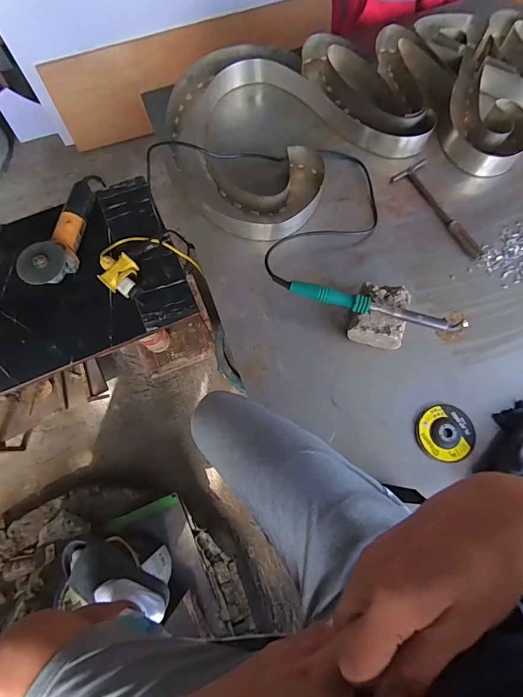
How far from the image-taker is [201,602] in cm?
111.0

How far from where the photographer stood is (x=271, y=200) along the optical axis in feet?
2.30

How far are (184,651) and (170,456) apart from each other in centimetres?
98.7

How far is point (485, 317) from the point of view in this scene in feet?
2.18

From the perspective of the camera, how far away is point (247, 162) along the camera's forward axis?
73.7cm

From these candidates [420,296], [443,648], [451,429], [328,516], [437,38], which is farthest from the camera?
[437,38]

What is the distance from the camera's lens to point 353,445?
2.007 feet

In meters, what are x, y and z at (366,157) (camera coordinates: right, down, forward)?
(0.213, -0.389, 0.763)

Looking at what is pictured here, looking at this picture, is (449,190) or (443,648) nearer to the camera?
(443,648)

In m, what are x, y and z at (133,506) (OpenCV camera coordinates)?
(-0.440, 0.541, 1.284)

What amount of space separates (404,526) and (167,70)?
1987mm

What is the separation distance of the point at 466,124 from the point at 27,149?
1777mm

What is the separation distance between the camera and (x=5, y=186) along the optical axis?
1.64 m

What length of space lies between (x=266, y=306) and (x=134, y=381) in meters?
0.92

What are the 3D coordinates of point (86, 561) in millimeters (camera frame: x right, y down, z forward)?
(-405, 495, 870)

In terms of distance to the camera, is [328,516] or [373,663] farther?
[328,516]

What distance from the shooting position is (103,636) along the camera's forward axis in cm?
45.1

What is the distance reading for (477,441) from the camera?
0.61m

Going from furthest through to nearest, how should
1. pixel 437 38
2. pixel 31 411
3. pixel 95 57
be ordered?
1. pixel 95 57
2. pixel 31 411
3. pixel 437 38

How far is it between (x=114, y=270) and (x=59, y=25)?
1.25 m

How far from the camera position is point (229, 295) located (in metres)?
0.68

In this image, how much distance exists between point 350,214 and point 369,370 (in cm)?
31.1

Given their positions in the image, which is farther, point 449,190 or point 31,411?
point 31,411
